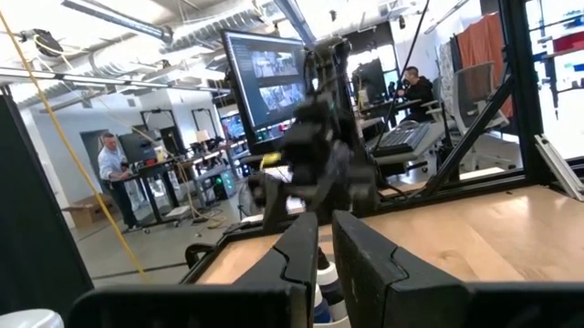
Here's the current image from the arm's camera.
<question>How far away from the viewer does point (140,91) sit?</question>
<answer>I'd say 4907 mm.</answer>
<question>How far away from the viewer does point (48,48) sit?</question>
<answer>I'd say 3447 mm.</answer>
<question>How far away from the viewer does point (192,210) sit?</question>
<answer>I'd say 4137 mm.</answer>
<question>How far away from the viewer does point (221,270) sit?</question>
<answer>I'd say 610 mm.</answer>
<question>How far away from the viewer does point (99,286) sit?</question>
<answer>I'd say 2698 mm.</answer>
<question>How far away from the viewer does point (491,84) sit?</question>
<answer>I'd say 2998 mm.</answer>
